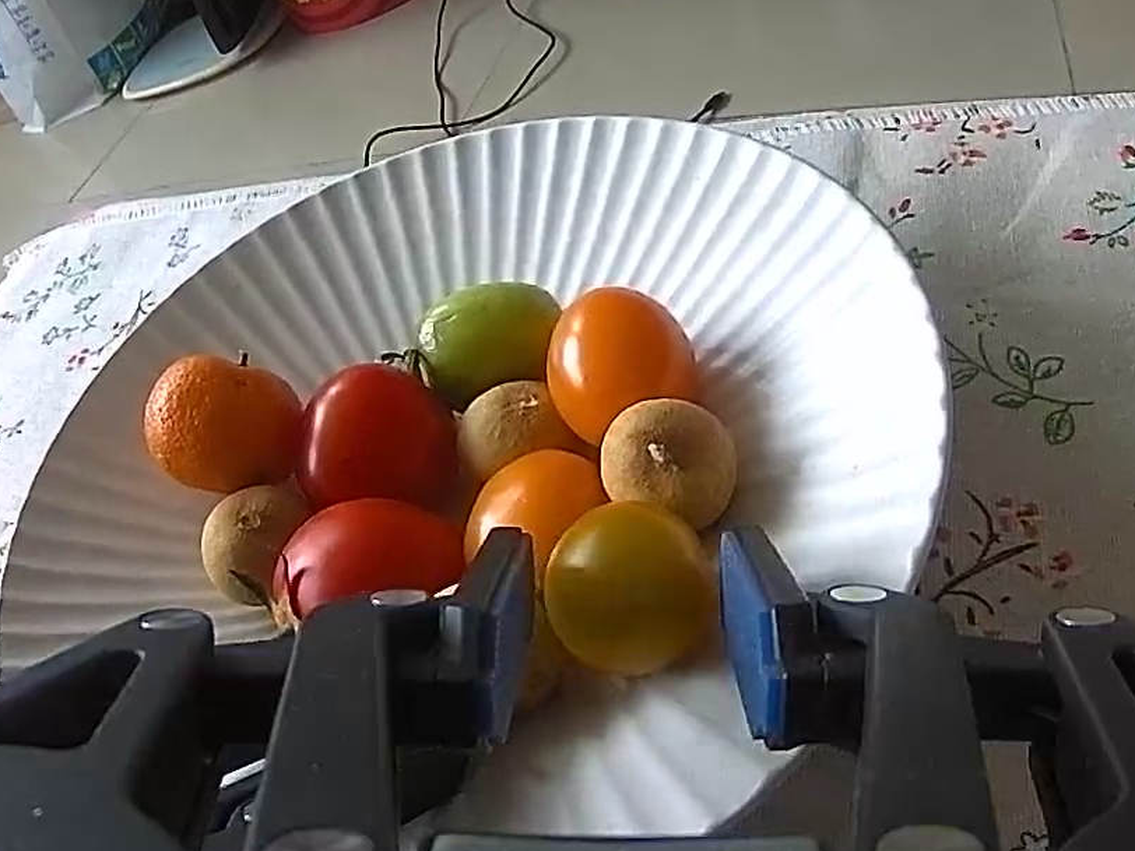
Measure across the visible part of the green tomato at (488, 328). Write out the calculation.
Physical span ≈ 2.3 cm
Endpoints: (473, 286), (507, 381)
Span in the image = √((507 − 473)² + (381 − 286)²) = 101 px
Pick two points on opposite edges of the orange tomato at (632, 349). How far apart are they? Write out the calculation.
Physical span ≈ 3.0 cm
Endpoints: (548, 388), (680, 327)
Span in the image = √((680 − 548)² + (388 − 327)²) = 145 px
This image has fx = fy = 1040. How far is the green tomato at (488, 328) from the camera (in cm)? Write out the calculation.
Distance from the camera = focal length × physical span / span in the image = 1040 × 2.3 / 101 = 23.7 cm
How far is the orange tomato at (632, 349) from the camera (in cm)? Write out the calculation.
Distance from the camera = focal length × physical span / span in the image = 1040 × 3.0 / 145 = 21.5 cm
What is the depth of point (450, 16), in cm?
120.4
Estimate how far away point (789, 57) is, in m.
0.958
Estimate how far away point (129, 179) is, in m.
1.202
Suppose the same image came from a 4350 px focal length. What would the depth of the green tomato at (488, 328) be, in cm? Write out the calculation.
Distance from the camera = focal length × physical span / span in the image = 4350 × 2.3 / 101 = 99.1 cm
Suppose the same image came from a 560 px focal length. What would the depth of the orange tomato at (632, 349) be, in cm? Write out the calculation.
Distance from the camera = focal length × physical span / span in the image = 560 × 3.0 / 145 = 11.6 cm
